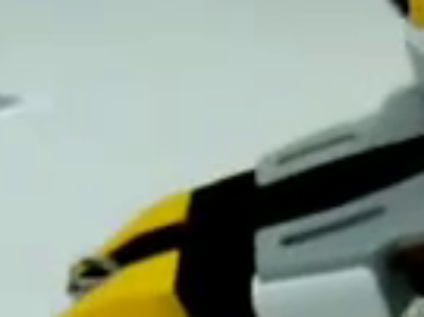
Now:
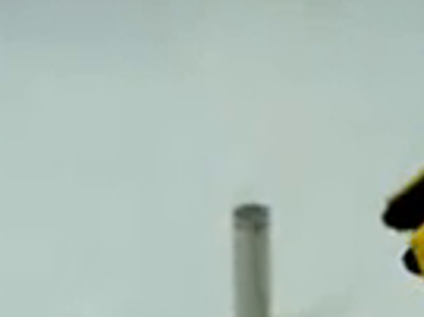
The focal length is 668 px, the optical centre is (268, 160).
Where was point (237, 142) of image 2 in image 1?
hidden
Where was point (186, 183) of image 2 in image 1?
hidden
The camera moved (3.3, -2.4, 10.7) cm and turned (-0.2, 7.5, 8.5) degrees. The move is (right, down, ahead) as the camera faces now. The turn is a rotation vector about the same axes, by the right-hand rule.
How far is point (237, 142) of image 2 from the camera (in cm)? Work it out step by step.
Match in image 1: hidden, so can't triangulate
Estimated depth ≈ 40.8 cm
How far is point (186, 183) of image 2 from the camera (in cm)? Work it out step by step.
Match in image 1: hidden, so can't triangulate
Estimated depth ≈ 35.4 cm
